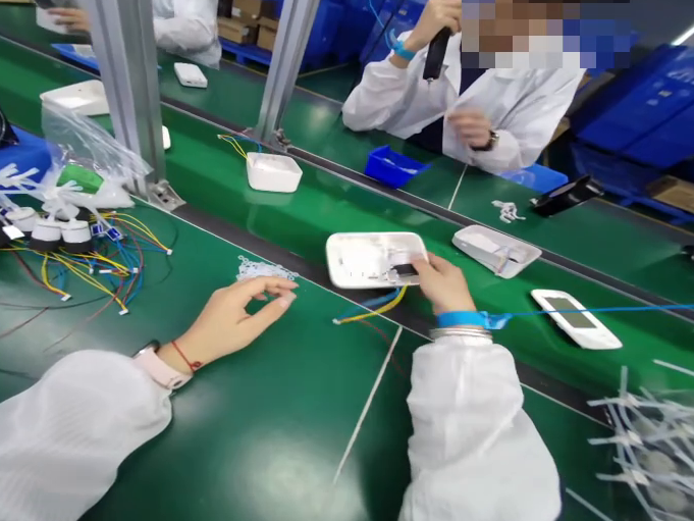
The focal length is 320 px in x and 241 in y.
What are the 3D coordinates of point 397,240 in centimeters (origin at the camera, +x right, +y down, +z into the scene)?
(6.6, -3.8, 45.7)

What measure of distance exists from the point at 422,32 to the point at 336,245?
25.10 inches

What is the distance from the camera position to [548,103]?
79.0 centimetres

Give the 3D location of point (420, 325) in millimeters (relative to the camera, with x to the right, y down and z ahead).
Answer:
(92, 111, 455)

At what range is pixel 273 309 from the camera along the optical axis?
0.296 meters

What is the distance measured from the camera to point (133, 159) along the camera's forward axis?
13.93 inches

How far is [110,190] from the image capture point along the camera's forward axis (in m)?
0.389

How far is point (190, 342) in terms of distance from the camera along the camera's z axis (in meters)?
0.269

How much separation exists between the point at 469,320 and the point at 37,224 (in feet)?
1.656

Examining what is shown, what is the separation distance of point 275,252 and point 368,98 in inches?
23.28

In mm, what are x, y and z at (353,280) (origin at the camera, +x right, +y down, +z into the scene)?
(5, 33, 418)

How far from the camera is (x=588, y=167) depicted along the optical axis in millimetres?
4795

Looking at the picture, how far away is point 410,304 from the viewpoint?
0.456 m

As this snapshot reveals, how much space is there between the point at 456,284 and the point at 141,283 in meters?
0.372

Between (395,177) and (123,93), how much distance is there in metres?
0.518

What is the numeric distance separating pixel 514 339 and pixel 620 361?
15.7 cm

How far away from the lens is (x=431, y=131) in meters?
0.895

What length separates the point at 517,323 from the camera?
55.3 centimetres
